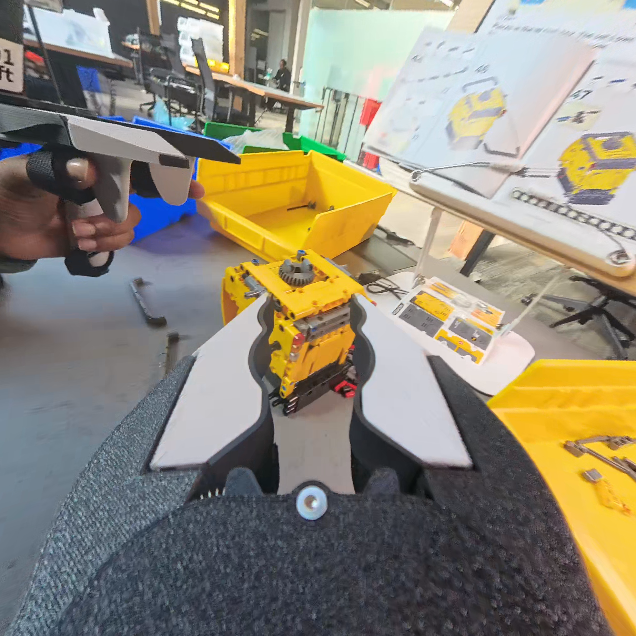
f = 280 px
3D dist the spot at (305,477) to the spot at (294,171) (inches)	22.1
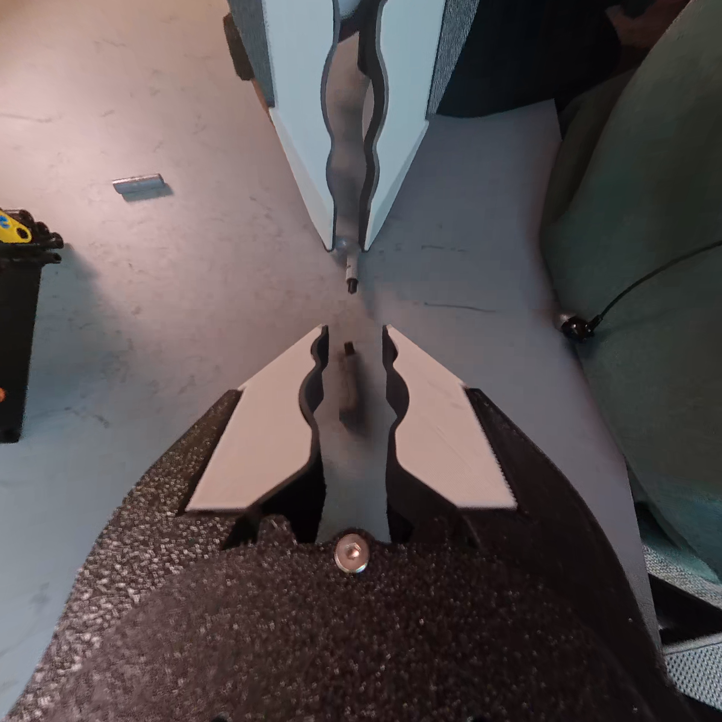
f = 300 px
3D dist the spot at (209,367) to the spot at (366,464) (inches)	3.6
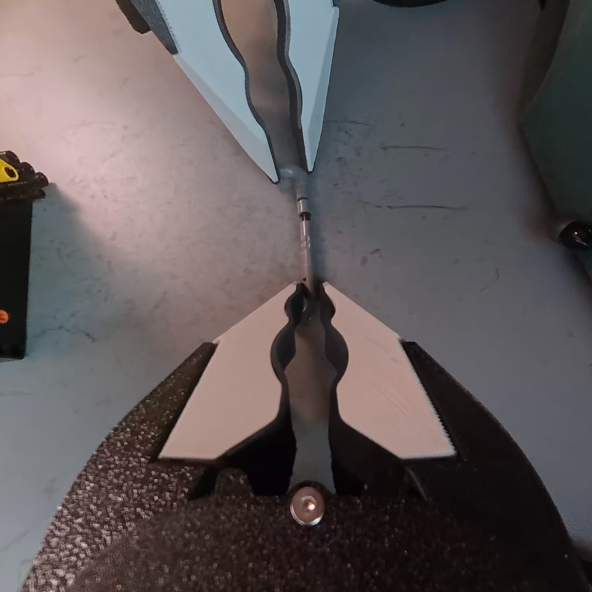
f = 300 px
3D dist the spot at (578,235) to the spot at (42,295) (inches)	10.6
